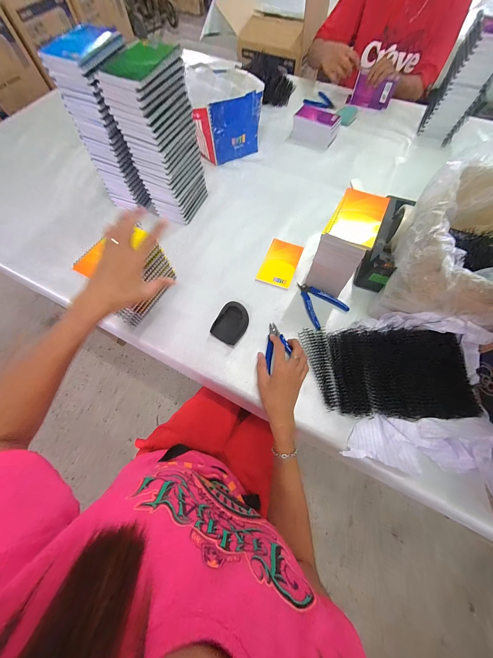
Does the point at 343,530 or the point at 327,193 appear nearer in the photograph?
the point at 327,193

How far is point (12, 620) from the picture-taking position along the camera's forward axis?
122 millimetres

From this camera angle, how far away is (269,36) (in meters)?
0.93

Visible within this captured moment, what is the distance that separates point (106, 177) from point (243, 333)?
50.2 centimetres

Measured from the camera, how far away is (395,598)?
0.85m

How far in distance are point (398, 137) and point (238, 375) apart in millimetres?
880

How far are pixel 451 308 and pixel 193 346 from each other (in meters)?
0.45

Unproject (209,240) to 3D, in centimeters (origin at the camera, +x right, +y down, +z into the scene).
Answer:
(-9.3, -22.3, 57.5)

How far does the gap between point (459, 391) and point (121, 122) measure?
77.5 centimetres

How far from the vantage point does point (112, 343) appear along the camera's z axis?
1.24 m

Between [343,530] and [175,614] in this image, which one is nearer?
[175,614]

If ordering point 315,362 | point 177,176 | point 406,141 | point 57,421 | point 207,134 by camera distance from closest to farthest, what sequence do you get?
point 315,362
point 177,176
point 207,134
point 406,141
point 57,421

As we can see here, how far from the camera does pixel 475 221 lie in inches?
18.14

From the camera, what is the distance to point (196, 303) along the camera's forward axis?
1.636 ft

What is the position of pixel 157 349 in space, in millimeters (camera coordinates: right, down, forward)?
(-182, 42, 469)

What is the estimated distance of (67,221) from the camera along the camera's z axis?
661 mm

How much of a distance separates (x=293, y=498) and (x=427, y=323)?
39.2cm

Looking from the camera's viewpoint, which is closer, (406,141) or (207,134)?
(207,134)

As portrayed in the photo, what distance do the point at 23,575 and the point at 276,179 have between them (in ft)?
2.67

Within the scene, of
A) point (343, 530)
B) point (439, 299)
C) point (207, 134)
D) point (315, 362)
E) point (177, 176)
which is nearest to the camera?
point (439, 299)

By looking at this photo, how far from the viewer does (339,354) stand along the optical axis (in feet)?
1.47

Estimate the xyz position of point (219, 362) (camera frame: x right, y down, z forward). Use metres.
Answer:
(-0.053, 0.067, 0.456)

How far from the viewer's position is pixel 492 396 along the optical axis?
381mm
